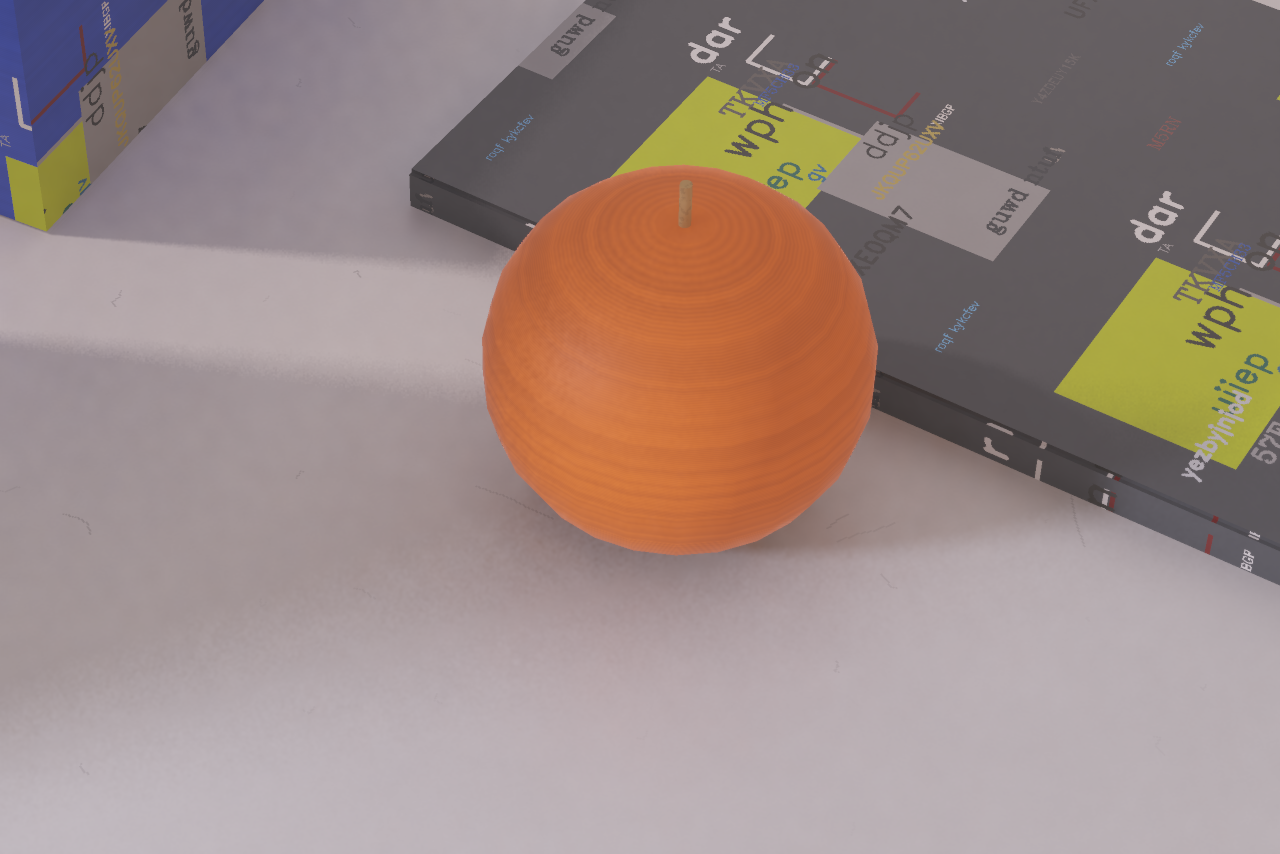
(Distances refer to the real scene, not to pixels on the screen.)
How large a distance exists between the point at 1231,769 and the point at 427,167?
0.231m

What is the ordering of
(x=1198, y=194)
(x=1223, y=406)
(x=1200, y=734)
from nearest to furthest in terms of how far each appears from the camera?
(x=1200, y=734), (x=1223, y=406), (x=1198, y=194)

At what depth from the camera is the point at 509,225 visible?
74.0 centimetres

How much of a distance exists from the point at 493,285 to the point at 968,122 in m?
0.118

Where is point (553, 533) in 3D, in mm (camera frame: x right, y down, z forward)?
(-18, 22, 684)

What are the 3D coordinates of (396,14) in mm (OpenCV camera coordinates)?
(-59, -100, 804)

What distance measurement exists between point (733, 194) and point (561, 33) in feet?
0.476

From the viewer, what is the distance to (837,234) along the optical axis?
735mm

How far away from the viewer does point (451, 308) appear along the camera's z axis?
731 mm

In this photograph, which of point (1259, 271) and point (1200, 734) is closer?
point (1200, 734)

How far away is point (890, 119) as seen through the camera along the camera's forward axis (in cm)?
76.3

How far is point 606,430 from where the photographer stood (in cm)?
63.4

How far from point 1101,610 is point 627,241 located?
12.5cm

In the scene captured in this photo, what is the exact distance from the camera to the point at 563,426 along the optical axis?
2.095ft

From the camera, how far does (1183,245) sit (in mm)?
735

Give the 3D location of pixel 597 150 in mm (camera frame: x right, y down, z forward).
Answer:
(-10, -63, 753)

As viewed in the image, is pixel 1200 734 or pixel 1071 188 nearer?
pixel 1200 734

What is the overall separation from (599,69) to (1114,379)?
0.492 ft

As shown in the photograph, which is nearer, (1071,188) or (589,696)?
(589,696)

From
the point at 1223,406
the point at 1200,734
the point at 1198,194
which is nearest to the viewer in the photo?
the point at 1200,734

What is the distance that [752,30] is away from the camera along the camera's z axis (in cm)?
78.5

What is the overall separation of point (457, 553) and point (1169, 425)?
0.498 ft

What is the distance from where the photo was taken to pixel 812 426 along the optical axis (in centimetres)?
64.1
